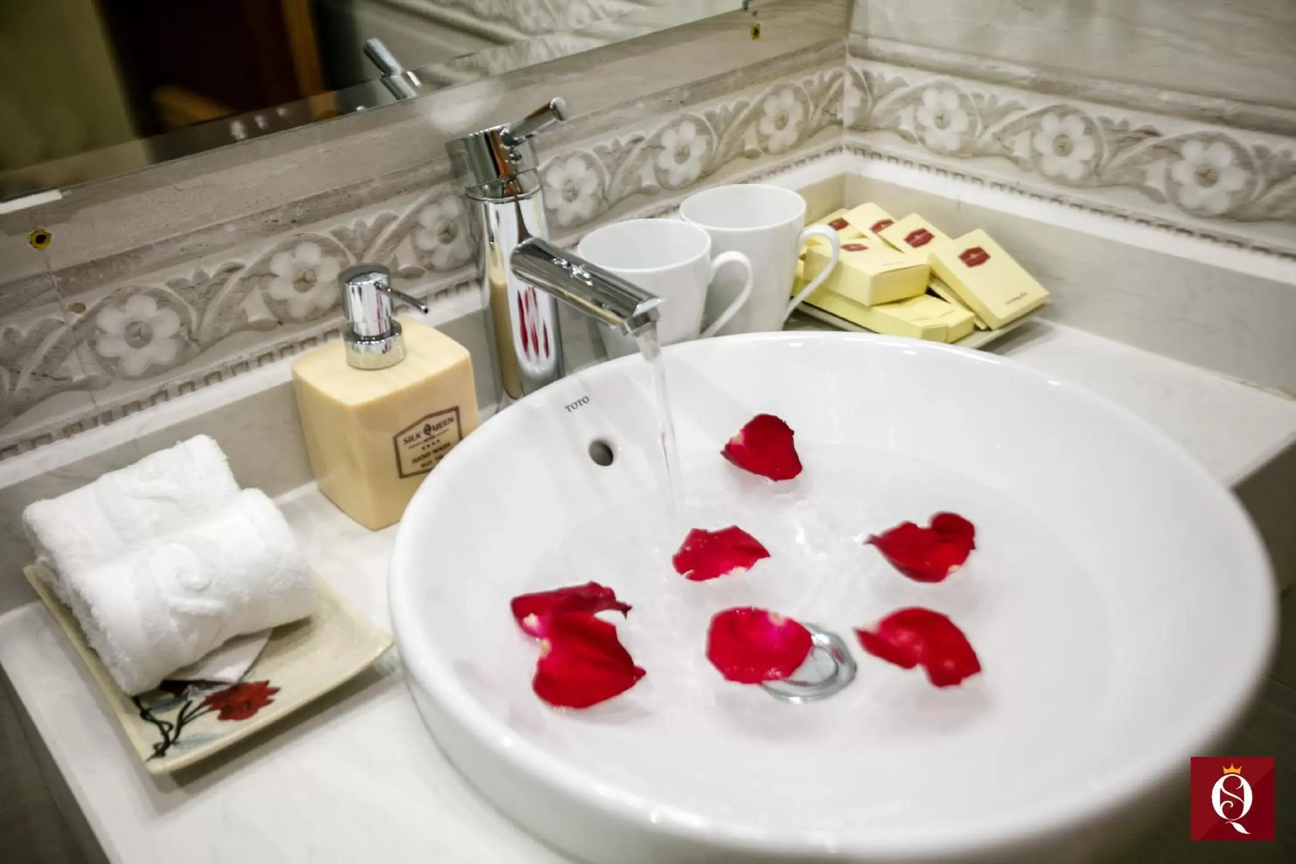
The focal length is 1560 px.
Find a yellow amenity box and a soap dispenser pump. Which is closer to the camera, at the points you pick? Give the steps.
Yellow amenity box: at (902, 316), depth ≈ 105.5 cm
Soap dispenser pump: at (381, 402), depth ≈ 87.9 cm
Depths: 87.9 < 105.5
Answer: soap dispenser pump
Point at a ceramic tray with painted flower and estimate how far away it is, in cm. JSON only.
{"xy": [244, 702], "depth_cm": 79.4}
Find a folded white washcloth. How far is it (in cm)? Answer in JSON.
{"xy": [190, 591], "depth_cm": 77.9}
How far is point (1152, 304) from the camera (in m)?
1.050
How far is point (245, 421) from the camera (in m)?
0.919
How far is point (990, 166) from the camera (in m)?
1.131
